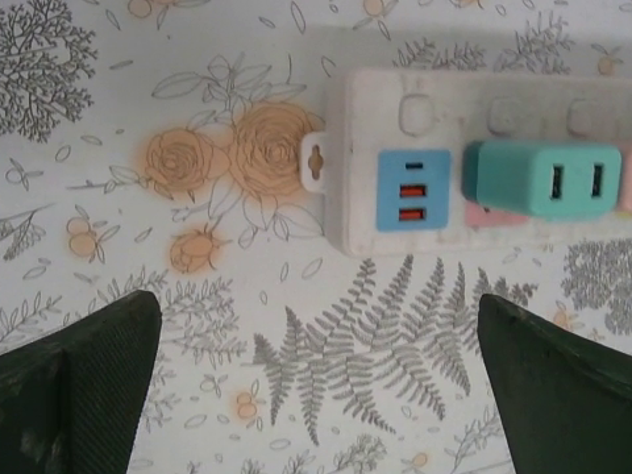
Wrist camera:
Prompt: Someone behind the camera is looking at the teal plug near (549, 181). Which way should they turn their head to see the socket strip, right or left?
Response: left

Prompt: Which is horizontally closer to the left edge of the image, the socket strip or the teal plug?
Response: the socket strip

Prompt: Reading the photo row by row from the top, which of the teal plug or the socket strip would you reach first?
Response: the socket strip

